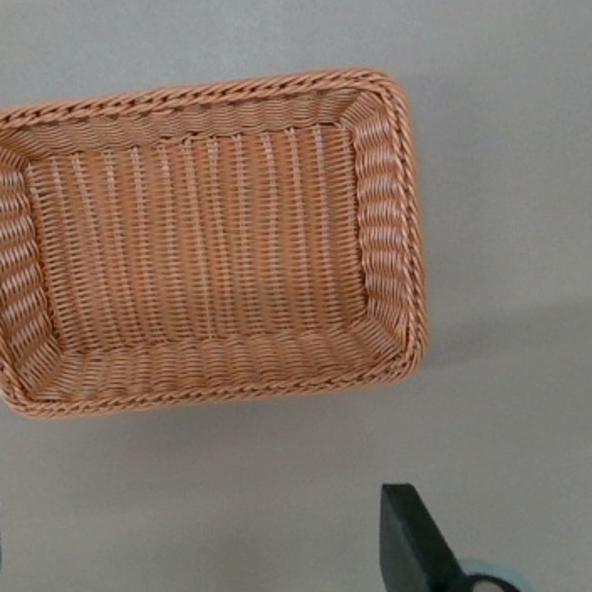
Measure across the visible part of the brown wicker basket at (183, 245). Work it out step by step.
True size ≈ 24.1 cm
Opposite edges: (176, 88), (210, 400)
Apparent size = √((210 − 176)² + (400 − 88)²) = 314 px
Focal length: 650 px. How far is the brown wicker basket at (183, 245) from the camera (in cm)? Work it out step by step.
Distance = focal length × true size / apparent size = 650 × 24.1 / 314 = 49.9 cm
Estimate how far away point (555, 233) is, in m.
0.55
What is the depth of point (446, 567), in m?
0.12
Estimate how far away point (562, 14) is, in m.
0.52
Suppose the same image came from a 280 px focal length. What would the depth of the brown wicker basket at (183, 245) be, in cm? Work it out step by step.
Distance = focal length × true size / apparent size = 280 × 24.1 / 314 = 21.5 cm
